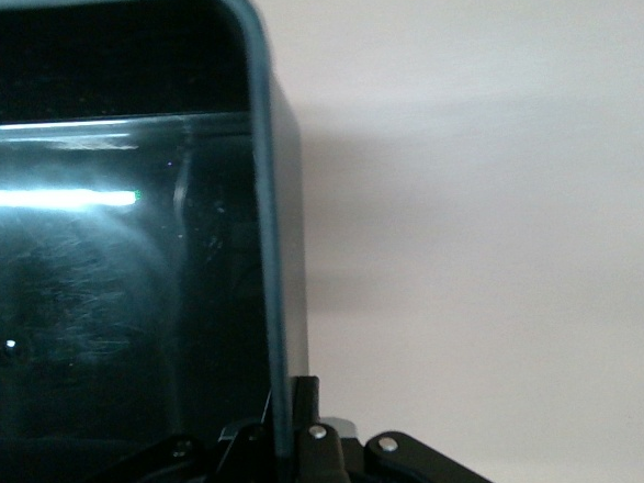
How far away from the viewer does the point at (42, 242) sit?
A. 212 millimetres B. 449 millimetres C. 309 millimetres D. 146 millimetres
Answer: A
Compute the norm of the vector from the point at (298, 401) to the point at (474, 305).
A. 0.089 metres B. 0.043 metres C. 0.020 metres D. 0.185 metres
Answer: D
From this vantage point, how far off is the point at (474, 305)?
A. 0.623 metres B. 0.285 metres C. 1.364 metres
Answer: B
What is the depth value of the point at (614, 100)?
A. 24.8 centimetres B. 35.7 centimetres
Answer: A
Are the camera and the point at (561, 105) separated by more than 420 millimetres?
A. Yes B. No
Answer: B
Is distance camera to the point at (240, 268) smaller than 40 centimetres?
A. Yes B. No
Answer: A
